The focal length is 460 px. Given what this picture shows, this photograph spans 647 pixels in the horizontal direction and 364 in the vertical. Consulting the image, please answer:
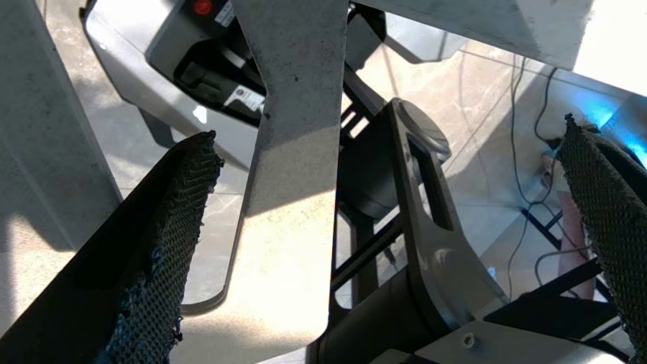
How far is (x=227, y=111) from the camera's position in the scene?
960 millimetres

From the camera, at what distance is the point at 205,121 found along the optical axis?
966 millimetres

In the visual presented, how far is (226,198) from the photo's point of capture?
1.55 metres

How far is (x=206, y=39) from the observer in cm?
84.0
